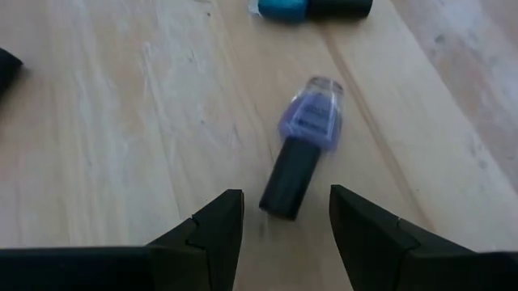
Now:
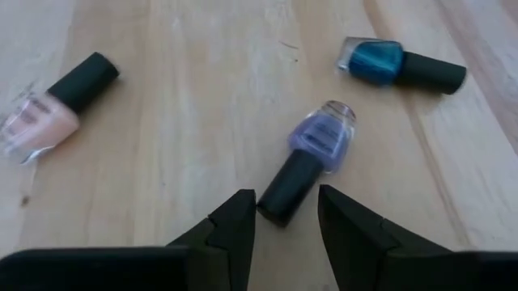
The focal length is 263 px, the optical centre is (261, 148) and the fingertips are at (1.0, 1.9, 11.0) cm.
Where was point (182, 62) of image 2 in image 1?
[90, 38]
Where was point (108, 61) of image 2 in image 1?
[5, 52]
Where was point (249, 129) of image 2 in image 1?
[170, 93]
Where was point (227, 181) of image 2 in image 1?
[155, 150]
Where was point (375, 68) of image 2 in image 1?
[285, 4]
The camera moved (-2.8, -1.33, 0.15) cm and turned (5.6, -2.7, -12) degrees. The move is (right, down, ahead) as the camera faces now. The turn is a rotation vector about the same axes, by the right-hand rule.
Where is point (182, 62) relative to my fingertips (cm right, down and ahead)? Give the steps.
Match in image 1: (90, 38)
Lens distortion: small
Without the rotation = (90, 38) rotated by (-5.6, 2.7, 12) degrees = (135, 40)
Disparity in x = 135 - 182 = -47 px
Pixels from centre = 135 - 261 = -126 px
Depth = (focal length * move right - pixels from centre * move ahead) / disparity = (263 * (-2.8) - (-126) * 0.15) / (-47) = (-736.4 - (-18.9)) / (-47) = -717.5 / (-47) = 15.3 cm
Right of the camera = (x - centre x) * depth / focal length = (182 - 261) * 15.3 / 263 = -4.6 cm
Down from the camera = (y - centre y) * depth / focal length = (62 - 148) * 15.3 / 263 = -5.0 cm
From the fingertips = (right, down, depth) - fingertips = (-4.6, -5.0, 15.3) - (1.0, 1.9, 11.0) = (-5.6, -6.9, 4.3) cm
Is that point where the fingertips would close? no
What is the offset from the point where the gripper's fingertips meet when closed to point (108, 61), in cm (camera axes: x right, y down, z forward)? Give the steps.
Match in image 1: (5, 52)
Lens distortion: small
Without the rotation = (5, 52) rotated by (-5.6, 2.7, 12) degrees = (58, 38)
Disparity in x = 58 - 108 = -50 px
Pixels from centre = 58 - 261 = -203 px
Depth = (focal length * move right - pixels from centre * move ahead) / disparity = (263 * (-2.8) - (-203) * 0.15) / (-50) = (-736.4 - (-30.45)) / (-50) = -705.95 / (-50) = 14.1 cm
Right of the camera = (x - centre x) * depth / focal length = (108 - 261) * 14.1 / 263 = -8.2 cm
Down from the camera = (y - centre y) * depth / focal length = (61 - 148) * 14.1 / 263 = -4.7 cm
From the fingertips = (right, down, depth) - fingertips = (-8.2, -4.7, 14.1) - (1.0, 1.9, 11.0) = (-9.2, -6.6, 3.1) cm
Is that point where the fingertips would close? no
